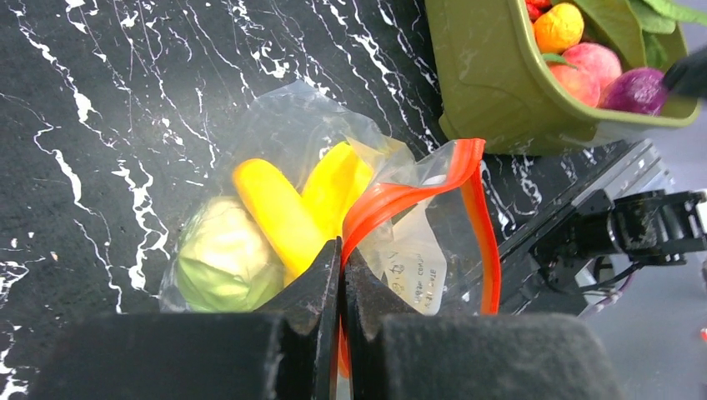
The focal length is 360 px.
Can you tell me which is farther away, point (187, 48) or the pale green round toy vegetable @ (221, 259)? Answer: Looks like point (187, 48).
Can you tell me which is farther away, point (589, 264) or point (686, 210)? Answer: Looks like point (589, 264).
Can you tell me which is farther away, point (587, 221) or point (40, 276)? Answer: Looks like point (587, 221).
Can you tell me which is farther away, point (202, 267) or point (115, 164)? Answer: Looks like point (115, 164).
I want to know how far the pale green round toy vegetable @ (221, 259) is from point (686, 210). (Unit: cm) Answer: 47 cm
